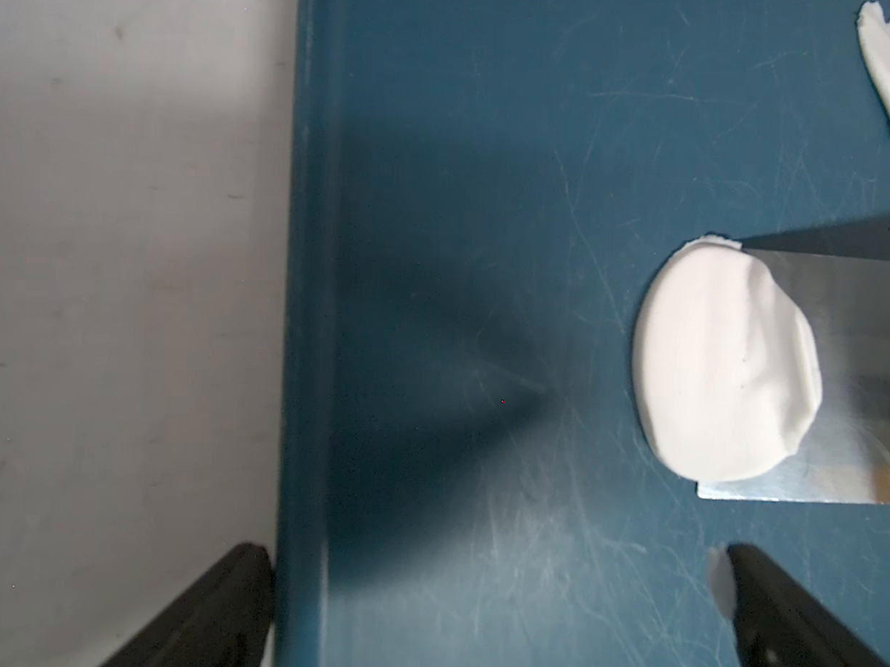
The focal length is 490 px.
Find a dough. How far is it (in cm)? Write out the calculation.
Location: (724, 362)
Opposite edges: (705, 236), (741, 479)
Size in pixels = √((741 − 705)² + (479 − 236)²) = 246 px
Physical size ≈ 7.1 cm
Depth = focal length × physical size / size in pixels = 490 × 7.1 / 246 = 14.1 cm
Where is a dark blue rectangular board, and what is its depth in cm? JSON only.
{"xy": [585, 85], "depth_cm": 12.8}
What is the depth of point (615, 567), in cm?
13.6
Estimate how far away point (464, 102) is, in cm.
11.5
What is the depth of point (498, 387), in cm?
12.1
